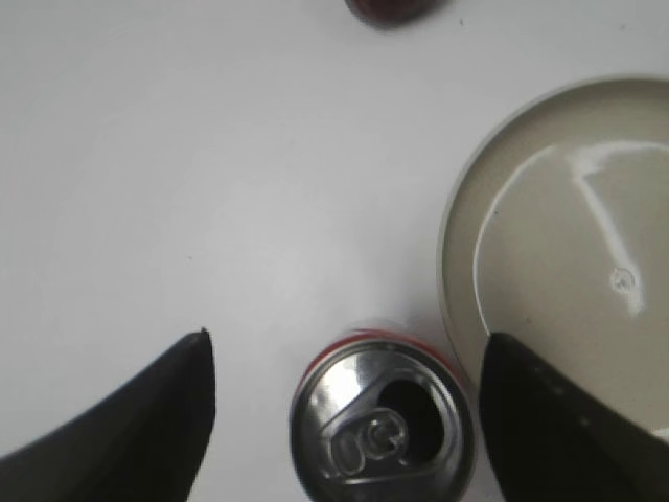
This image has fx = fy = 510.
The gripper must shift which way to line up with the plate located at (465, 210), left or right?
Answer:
right
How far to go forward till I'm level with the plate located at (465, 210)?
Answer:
approximately 138mm
